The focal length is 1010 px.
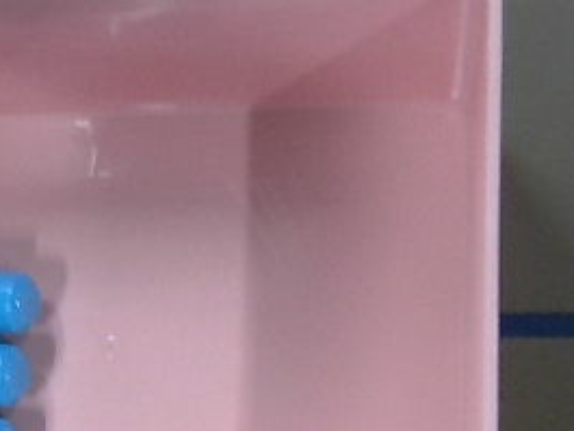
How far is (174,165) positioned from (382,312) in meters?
0.12

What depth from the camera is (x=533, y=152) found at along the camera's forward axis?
43.2 centimetres

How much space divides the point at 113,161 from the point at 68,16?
3.56 inches

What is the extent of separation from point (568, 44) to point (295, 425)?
0.20 m

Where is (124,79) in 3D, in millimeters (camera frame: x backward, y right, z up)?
(-436, -70, 58)

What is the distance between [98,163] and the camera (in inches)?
18.19

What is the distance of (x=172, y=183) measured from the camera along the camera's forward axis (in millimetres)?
453

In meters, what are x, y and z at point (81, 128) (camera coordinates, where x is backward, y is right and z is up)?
(-0.468, -0.096, 0.040)

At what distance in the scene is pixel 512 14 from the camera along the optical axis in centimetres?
44.9

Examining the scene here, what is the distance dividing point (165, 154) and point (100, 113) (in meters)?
0.04

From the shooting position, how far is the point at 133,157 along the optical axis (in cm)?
46.0

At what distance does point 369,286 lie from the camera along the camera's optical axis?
0.43 meters

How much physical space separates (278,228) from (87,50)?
109 millimetres

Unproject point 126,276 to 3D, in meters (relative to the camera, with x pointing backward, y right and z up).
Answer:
(-0.446, -0.072, -0.027)

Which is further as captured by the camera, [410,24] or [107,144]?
[107,144]

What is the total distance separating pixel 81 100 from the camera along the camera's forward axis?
45.9 centimetres

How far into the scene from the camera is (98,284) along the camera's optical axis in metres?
0.45

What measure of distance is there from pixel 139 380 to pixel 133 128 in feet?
0.38

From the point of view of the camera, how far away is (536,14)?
1.468 feet

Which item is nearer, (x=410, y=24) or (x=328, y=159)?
(x=410, y=24)
